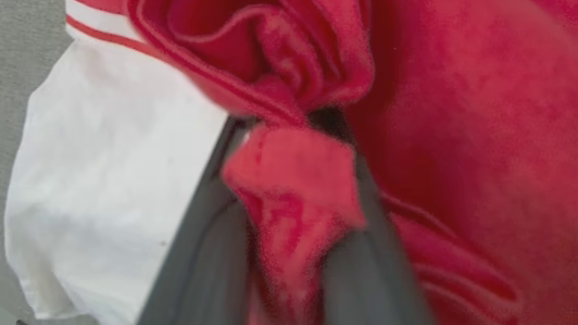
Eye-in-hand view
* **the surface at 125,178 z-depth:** 18.2 centimetres
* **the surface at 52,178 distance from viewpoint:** 19.3 centimetres
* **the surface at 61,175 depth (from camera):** 19.2 centimetres
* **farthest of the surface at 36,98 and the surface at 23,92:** the surface at 23,92
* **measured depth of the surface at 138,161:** 18.1 centimetres
